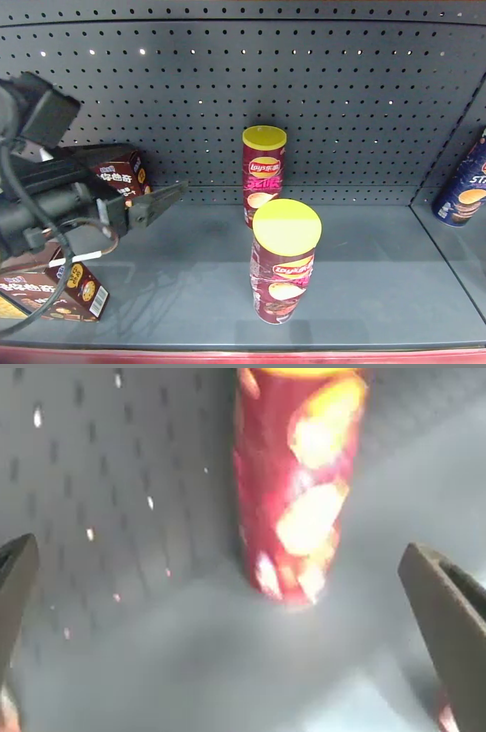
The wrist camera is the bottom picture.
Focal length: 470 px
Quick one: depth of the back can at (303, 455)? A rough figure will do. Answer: 27cm
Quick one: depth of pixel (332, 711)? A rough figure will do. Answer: 33cm
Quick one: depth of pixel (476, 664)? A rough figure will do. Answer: 10cm
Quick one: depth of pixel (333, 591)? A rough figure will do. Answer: 39cm
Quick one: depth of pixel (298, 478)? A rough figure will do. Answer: 28cm
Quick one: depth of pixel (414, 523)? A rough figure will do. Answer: 45cm
